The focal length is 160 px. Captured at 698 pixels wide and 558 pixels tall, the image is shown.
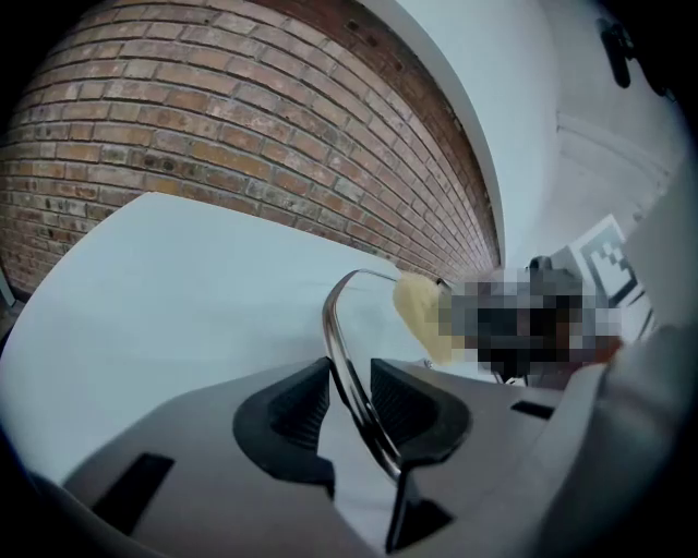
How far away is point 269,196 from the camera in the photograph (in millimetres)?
437

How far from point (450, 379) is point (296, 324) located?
167mm

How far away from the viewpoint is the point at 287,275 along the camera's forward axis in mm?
254

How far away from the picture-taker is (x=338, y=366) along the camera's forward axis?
0.319 ft

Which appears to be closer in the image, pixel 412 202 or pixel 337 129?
pixel 337 129

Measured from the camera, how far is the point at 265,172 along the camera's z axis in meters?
0.39

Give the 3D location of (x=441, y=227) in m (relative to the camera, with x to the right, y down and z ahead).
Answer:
(0.554, -0.312, 0.890)

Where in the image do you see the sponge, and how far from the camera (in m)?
(420, 311), 0.146 m

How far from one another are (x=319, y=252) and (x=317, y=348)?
0.26 meters

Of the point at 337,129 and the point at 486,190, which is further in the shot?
the point at 486,190

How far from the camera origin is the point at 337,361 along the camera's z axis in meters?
0.10

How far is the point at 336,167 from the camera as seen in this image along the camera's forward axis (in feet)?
1.52

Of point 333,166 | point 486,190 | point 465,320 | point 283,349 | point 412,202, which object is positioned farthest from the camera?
point 486,190

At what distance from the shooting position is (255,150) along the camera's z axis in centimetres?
33.9

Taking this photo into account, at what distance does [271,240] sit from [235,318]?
0.21m

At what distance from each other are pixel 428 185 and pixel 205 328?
34.36 inches

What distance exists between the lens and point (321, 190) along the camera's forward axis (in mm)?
493

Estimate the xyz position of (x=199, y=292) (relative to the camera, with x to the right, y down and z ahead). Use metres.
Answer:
(-0.162, 0.015, 0.141)
